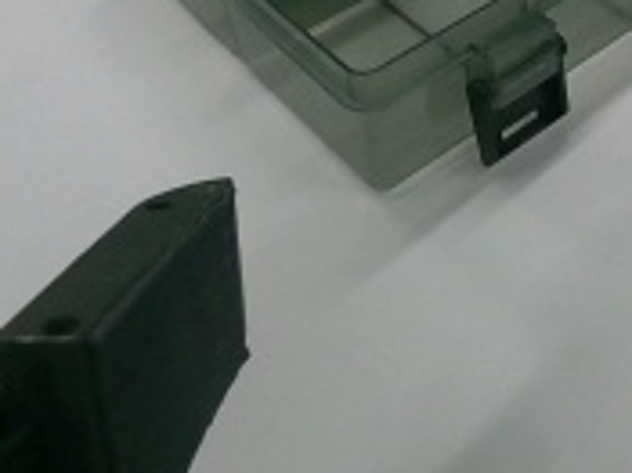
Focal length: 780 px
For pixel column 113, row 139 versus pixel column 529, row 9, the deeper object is pixel column 113, row 139.
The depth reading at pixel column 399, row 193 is 0.192 metres.
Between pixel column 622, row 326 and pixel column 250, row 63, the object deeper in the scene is pixel column 250, row 63.
